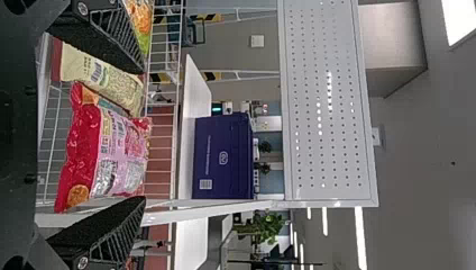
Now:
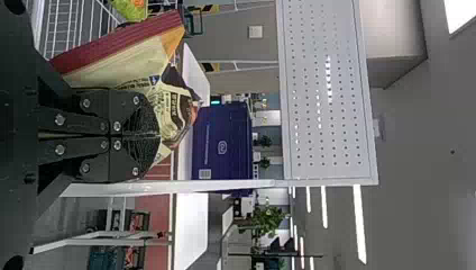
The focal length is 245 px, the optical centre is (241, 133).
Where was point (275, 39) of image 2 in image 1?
[276, 49]
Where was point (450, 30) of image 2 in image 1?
[450, 42]
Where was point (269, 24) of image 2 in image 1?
[271, 33]
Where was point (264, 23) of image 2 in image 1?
[266, 32]
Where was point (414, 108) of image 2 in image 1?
[415, 118]
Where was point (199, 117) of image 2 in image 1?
[200, 126]
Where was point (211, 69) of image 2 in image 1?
[213, 77]
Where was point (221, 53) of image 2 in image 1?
[223, 62]
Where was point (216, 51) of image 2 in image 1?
[218, 60]
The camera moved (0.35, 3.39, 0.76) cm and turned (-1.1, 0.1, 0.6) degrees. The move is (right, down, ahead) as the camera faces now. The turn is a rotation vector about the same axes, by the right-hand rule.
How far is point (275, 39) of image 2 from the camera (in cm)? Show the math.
Same point in image 1: (276, 49)
Lens distortion: small
With the camera's turn undone = (276, 49) rotated by (1.1, -0.1, -0.6) degrees = (275, 43)
Parallax in y = 43 - 39 = 4 px, too small to triangulate
Estimated depth ≈ 235.0 cm
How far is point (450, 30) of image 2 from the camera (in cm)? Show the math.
Same point in image 1: (450, 42)
Lens distortion: small
With the camera's turn undone = (450, 42) rotated by (1.1, -0.1, -0.6) degrees = (450, 35)
Parallax in y = 35 - 30 = 5 px, too small to triangulate
Estimated depth ≈ 189.0 cm
